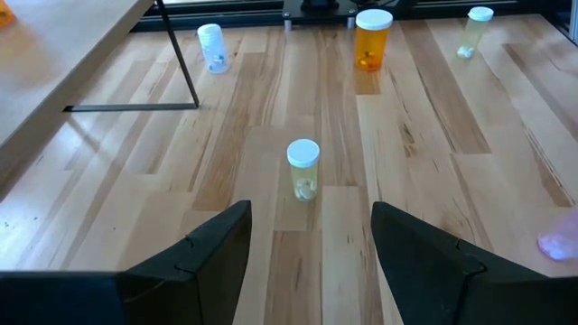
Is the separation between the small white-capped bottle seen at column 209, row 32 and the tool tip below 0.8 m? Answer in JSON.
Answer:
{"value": true}
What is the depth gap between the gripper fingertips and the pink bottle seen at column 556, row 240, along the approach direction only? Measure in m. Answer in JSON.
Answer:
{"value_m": 0.094}
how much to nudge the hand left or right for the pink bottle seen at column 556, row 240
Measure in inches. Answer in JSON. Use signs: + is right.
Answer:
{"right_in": 7.7}
